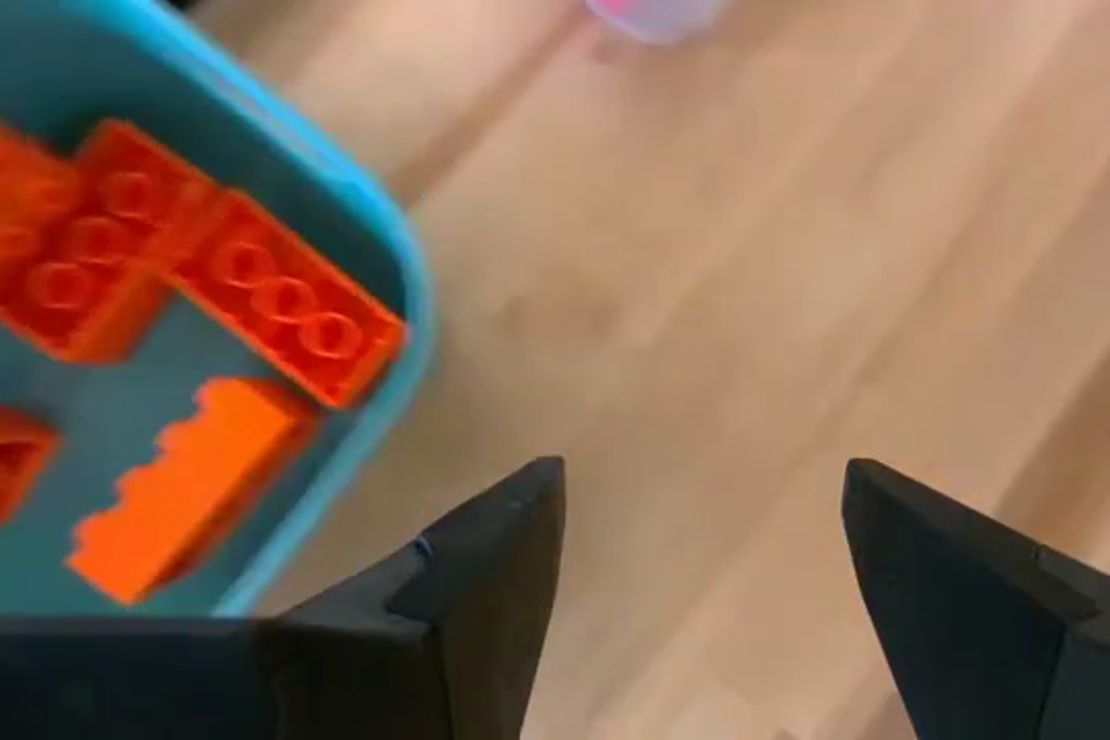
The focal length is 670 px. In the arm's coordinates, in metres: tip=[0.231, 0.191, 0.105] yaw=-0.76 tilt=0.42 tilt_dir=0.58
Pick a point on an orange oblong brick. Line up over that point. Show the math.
Orange oblong brick: pixel (15, 428)
Where the gripper would land: (650, 452)
Gap right in the picture: about -0.192 m
Gap up in the picture: about 0.009 m
Picture right, in the arm's axes = (cos(yaw), sin(yaw)) = (cos(-0.76), sin(-0.76)) = (0.725, -0.689)
Picture up, in the arm's axes = (-sin(yaw), cos(yaw)) = (0.689, 0.725)
Move = gap right * picture right + gap up * picture up = -0.192 * (0.725, -0.689) + 0.009 * (0.689, 0.725) = (-0.133, 0.139) m
Goal = tip + move = (0.231, 0.191) + (-0.133, 0.139) = (0.098, 0.330) m
Length of the move = sqrt((-0.133)^2 + 0.139^2) = 0.192 m
Lined up to begin with (within 0.02 m)? 0.192 >= 0.02, so no
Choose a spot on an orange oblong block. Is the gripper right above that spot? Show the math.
Orange oblong block: pixel (79, 290)
Where the gripper would land: (650, 452)
Gap right in the picture: about -0.166 m
Gap up in the picture: about 0.047 m
Picture right, in the arm's axes = (cos(yaw), sin(yaw)) = (cos(-0.76), sin(-0.76)) = (0.725, -0.689)
Picture up, in the arm's axes = (-sin(yaw), cos(yaw)) = (0.689, 0.725)
Move = gap right * picture right + gap up * picture up = -0.166 * (0.725, -0.689) + 0.047 * (0.689, 0.725) = (-0.088, 0.148) m
Goal = tip + move = (0.231, 0.191) + (-0.088, 0.148) = (0.143, 0.339) m
Length of the move = sqrt((-0.088)^2 + 0.148^2) = 0.172 m
Lined up (within 0.02 m)? 0.172 >= 0.02, so no
